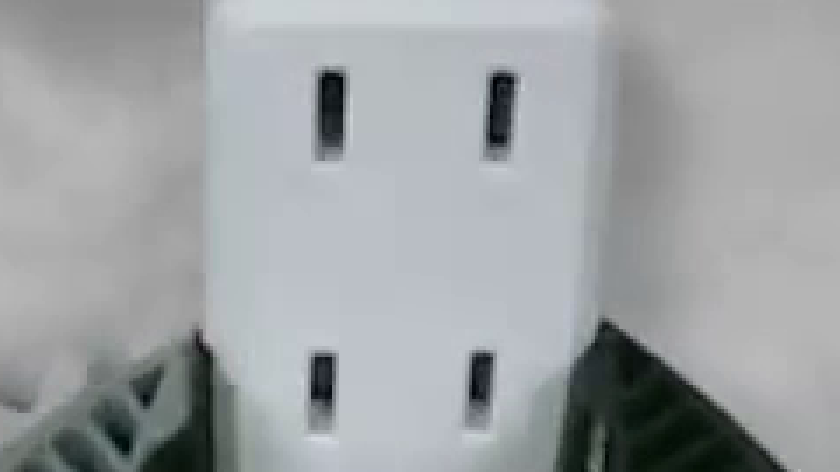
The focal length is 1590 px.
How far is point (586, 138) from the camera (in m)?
0.11
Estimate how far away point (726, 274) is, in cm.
13.6
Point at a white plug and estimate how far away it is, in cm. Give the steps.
Pixel: (404, 85)
Edge pixels: (209, 267), (597, 276)
Size in the image = √((597 − 209)² + (276 − 267)²) = 388 px
Actual size ≈ 2.9 cm
Distance = focal length × actual size ÷ size in the image = 1590 × 2.9 ÷ 388 = 11.9 cm
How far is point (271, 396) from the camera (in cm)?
12.2
